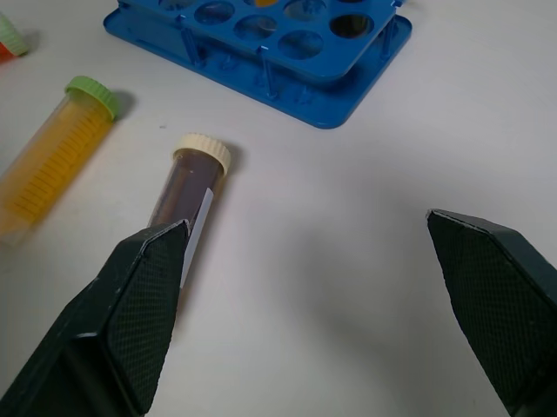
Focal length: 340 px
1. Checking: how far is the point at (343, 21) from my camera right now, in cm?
About 22.0 cm.
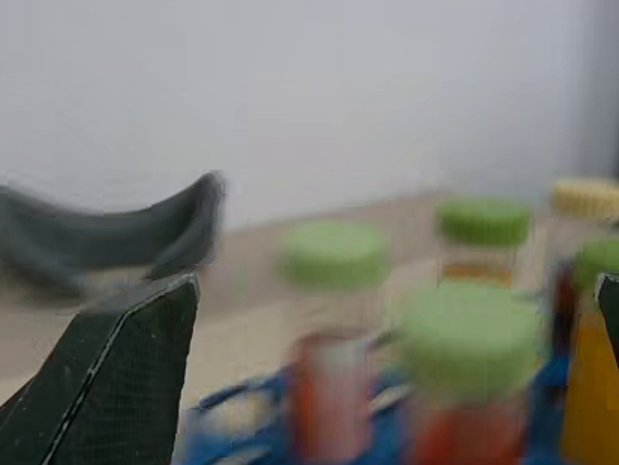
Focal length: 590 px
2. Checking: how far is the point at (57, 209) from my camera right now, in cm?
About 50.6 cm.
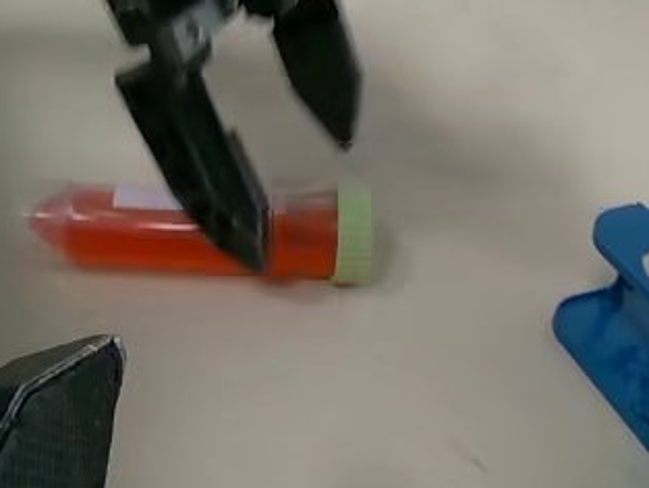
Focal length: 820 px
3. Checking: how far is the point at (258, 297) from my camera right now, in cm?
About 26.9 cm.
